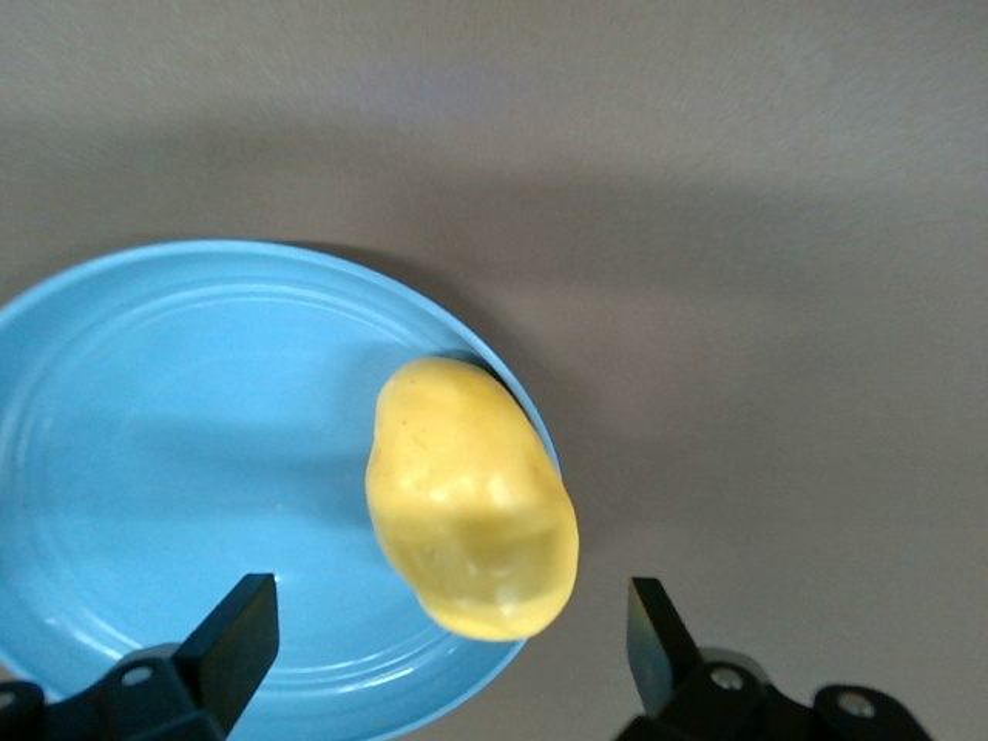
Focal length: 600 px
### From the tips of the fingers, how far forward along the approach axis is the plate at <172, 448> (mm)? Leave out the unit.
44

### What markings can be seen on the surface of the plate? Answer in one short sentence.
It has curved ridges that follow the shape of its rim.

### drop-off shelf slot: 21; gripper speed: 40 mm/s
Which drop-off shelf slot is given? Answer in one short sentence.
The drop-off shelf slot is 21.

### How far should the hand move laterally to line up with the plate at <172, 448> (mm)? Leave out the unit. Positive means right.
-100

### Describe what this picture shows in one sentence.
A lumpy, shiny yellow object rests at the edge of a round blue plate on a plain grayish-brown surface, with two black gripper fingers reaching in from the bottom.

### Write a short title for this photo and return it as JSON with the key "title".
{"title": "Yellow Object on a Blue Plate"}

